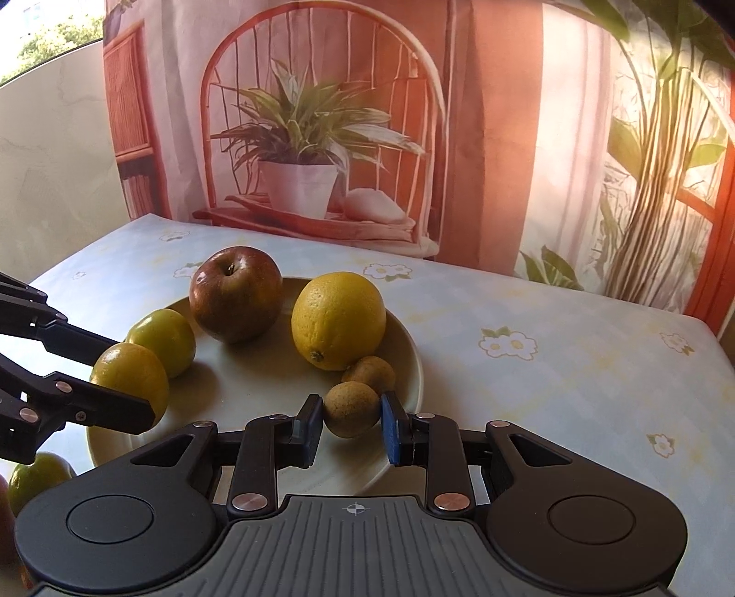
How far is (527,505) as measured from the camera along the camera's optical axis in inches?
1.96

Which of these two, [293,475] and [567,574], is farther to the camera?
[293,475]

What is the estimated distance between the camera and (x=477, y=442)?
0.085 metres

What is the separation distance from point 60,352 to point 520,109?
1.535 ft

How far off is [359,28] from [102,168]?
898 millimetres

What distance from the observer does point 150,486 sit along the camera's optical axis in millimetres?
54

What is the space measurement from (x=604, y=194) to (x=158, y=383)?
0.472 m

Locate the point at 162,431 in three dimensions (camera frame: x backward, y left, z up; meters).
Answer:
(-0.168, 0.109, -0.064)

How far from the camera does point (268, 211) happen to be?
528mm

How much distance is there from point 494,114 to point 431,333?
28.2cm

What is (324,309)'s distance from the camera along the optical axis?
0.590ft

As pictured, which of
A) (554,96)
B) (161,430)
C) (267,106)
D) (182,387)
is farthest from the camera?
(267,106)

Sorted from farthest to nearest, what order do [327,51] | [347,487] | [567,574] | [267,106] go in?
1. [267,106]
2. [327,51]
3. [347,487]
4. [567,574]

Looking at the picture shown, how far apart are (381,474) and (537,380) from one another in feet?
0.440

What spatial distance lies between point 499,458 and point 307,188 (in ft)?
1.528

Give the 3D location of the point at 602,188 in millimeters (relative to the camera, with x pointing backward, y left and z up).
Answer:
(-310, -303, 158)

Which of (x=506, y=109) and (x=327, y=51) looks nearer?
(x=506, y=109)

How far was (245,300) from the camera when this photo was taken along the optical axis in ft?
0.656

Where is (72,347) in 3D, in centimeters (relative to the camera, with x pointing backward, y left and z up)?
(-13.7, 14.9, -1.5)

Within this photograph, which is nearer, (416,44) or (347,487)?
(347,487)

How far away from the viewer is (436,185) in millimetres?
401

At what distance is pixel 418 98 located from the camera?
341 mm

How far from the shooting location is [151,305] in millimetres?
282
